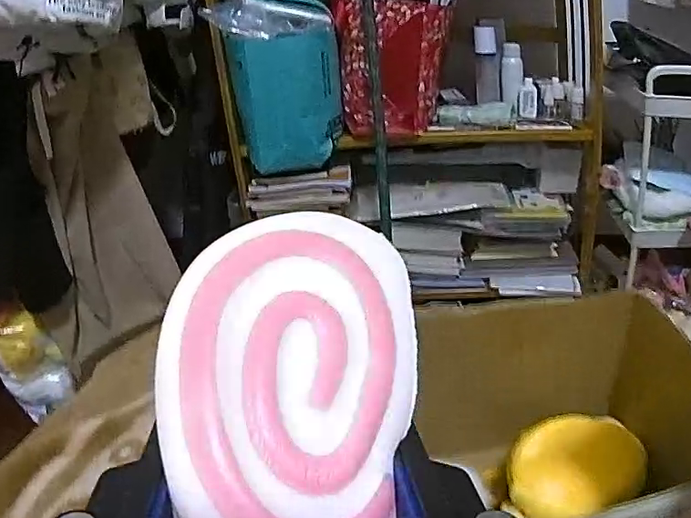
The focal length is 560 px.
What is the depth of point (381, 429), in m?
0.10
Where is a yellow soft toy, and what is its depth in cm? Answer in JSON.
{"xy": [572, 467], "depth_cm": 25.7}
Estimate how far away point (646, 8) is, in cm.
93.9
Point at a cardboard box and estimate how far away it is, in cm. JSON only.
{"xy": [497, 368], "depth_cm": 30.1}
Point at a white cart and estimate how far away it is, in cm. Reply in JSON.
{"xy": [648, 105], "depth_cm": 70.6}
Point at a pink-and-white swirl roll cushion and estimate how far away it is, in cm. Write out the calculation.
Location: (289, 347)
Edges: (155, 389), (411, 417)
Span in pixels = √((411 − 155)² + (417 − 389)²) = 258 px
True span ≈ 4.7 cm
Distance from the camera = focal length × true span ÷ span in pixels = 560 × 4.7 ÷ 258 = 10.2 cm
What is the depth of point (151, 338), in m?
0.56
